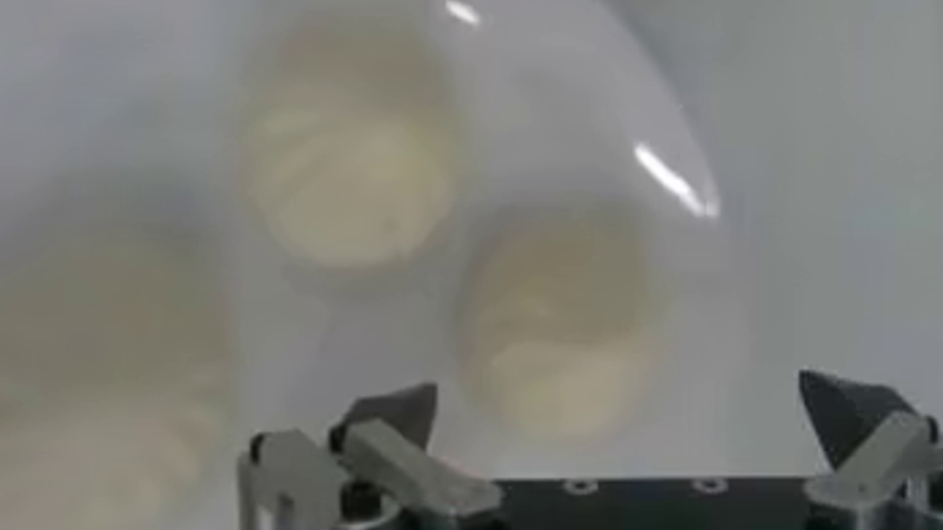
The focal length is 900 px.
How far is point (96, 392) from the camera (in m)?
0.256
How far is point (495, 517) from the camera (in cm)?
15.0
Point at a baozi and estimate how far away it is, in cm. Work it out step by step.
Location: (563, 319)
Edges: (559, 210), (559, 441)
Size in pixels = 441 - 210 = 231 px
Physical size ~ 8.8 cm
Distance = focal length * physical size / size in pixels = 900 * 8.8 / 231 = 34.3 cm
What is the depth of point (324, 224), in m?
0.303
